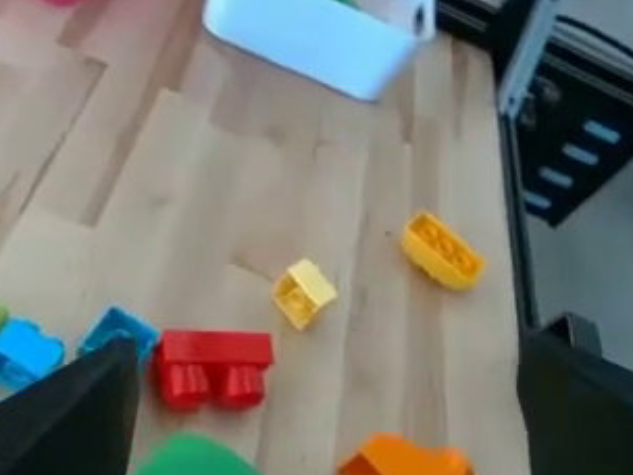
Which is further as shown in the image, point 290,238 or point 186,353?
point 290,238

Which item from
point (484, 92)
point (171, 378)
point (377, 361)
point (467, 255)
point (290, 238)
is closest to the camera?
point (171, 378)

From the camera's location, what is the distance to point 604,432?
0.09 metres

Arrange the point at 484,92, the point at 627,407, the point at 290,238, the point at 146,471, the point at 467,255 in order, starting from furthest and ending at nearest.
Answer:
the point at 484,92
the point at 467,255
the point at 290,238
the point at 146,471
the point at 627,407

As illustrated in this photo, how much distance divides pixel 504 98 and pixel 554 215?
26.5 centimetres

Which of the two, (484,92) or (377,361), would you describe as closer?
(377,361)

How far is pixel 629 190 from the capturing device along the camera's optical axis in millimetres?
2407

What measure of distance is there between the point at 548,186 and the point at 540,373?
83.8 cm

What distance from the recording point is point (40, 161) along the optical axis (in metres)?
0.43

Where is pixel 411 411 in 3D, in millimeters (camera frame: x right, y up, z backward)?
(60, -112, -435)

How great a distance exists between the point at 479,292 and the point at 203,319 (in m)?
0.23

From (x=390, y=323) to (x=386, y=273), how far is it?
0.04 metres

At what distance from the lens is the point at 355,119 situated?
599 mm

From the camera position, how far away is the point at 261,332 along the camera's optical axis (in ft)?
1.39

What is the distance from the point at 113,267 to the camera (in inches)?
15.99

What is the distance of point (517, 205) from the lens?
62.1 cm

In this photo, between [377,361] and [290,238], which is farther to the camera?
[290,238]

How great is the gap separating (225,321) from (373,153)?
0.23 meters

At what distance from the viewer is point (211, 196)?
1.561ft

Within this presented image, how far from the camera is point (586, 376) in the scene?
0.09 metres

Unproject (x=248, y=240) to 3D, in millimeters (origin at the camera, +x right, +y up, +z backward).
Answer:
(-47, -2, -466)

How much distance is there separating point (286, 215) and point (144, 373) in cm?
17.0

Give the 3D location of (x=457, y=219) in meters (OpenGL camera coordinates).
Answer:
(0.117, 0.015, -0.574)
